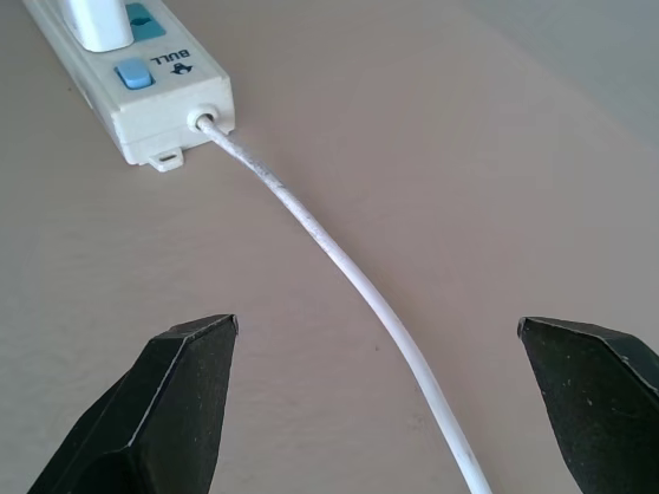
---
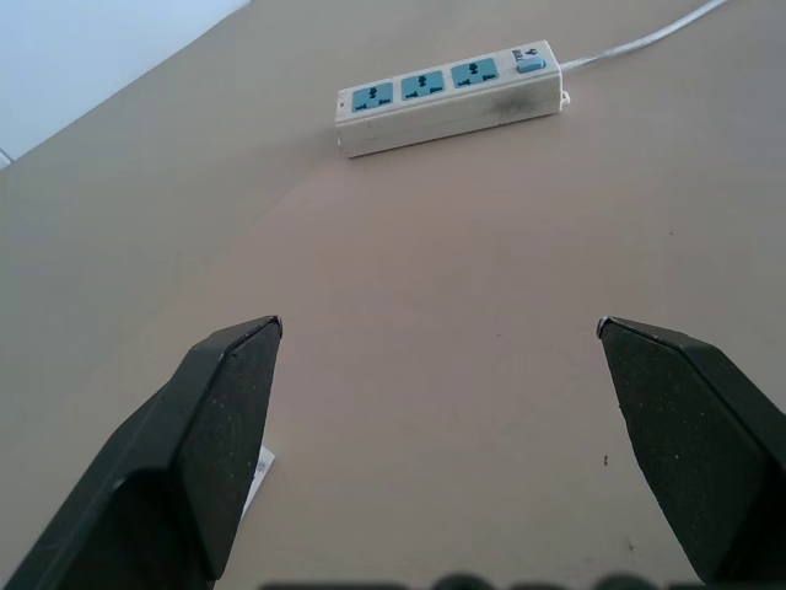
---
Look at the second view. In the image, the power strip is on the right.
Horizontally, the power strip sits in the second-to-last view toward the left.
